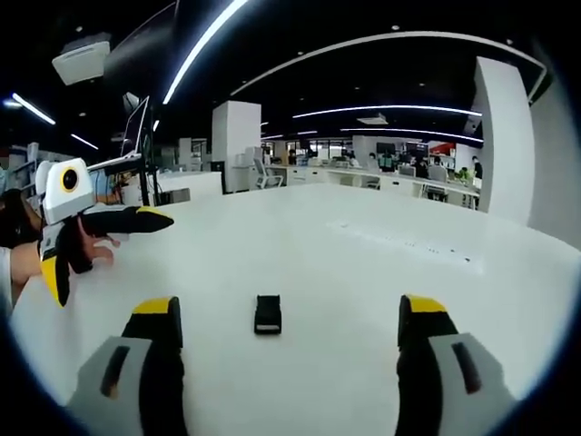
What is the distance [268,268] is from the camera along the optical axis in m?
0.212

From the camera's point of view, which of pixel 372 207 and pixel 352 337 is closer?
pixel 352 337

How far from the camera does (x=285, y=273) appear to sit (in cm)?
20.2

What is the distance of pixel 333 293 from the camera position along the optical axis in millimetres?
167

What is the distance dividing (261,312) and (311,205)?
0.379 m

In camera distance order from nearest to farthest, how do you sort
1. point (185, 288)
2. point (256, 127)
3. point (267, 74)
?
point (185, 288) → point (267, 74) → point (256, 127)

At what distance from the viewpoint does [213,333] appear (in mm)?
116

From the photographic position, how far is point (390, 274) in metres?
0.188

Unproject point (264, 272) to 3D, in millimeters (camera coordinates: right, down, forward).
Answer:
(-28, 61, 204)

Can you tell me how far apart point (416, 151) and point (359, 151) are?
159.3cm

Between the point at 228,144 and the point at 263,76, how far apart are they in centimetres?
197.1

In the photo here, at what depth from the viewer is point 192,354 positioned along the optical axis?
0.308ft

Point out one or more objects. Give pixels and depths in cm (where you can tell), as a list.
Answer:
- small black plastic buckle (268, 314): 13.5 cm
- white table (363, 272): 19.7 cm
- stand (143, 182)

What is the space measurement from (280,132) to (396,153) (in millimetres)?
3362

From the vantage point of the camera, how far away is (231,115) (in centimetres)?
429.8

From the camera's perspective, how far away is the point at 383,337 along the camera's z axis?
10.9 centimetres

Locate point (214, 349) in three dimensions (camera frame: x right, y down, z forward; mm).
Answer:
(-52, 92, 102)

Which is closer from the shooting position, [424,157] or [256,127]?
[424,157]
